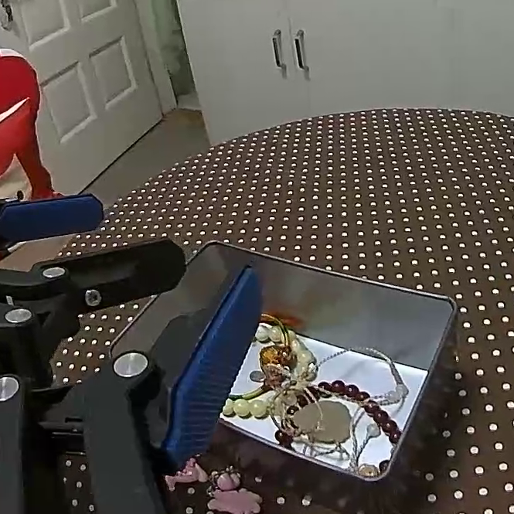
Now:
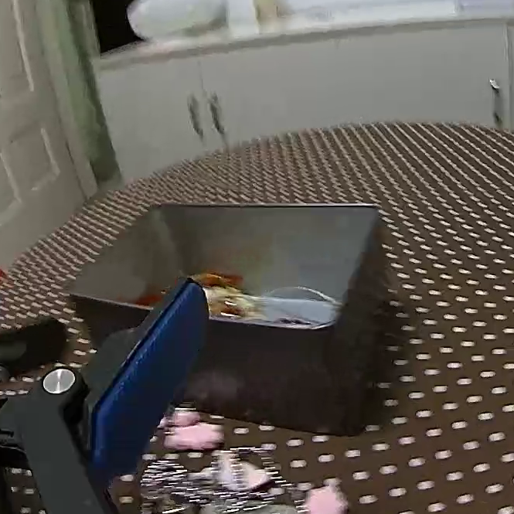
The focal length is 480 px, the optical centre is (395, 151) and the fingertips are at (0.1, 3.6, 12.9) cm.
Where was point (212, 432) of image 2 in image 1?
[253, 501]
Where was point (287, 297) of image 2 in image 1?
[346, 349]
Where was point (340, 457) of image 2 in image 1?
out of view
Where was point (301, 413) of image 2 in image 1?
[343, 495]
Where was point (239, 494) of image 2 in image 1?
out of view
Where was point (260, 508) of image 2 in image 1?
out of view
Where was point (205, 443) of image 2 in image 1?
[245, 511]
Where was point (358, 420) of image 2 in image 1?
[397, 511]
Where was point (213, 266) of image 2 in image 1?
[273, 305]
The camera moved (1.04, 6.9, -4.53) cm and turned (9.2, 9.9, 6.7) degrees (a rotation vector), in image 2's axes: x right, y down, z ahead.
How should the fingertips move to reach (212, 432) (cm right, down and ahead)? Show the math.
Match in image 1: (253, 501)
Lens distortion: too large to triangulate
Depth by eye ≈ 17.5 cm
Right of the camera ≈ -8.1 cm
Down from the camera ≈ 12.5 cm
Offset = (right, down, depth) - fingertips = (-8.1, 12.5, 17.5) - (0.1, 3.6, 12.9) = (-8.2, 8.9, 4.6) cm
Between the fingers? no
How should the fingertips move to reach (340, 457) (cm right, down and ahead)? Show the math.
Match in image 1: out of view, so can't triangulate
Depth by eye ≈ 17.0 cm
Right of the camera ≈ -2.3 cm
Down from the camera ≈ 12.8 cm
Offset = (right, down, depth) - fingertips = (-2.3, 12.8, 17.0) - (0.1, 3.6, 12.9) = (-2.4, 9.2, 4.1) cm
Between the fingers? no
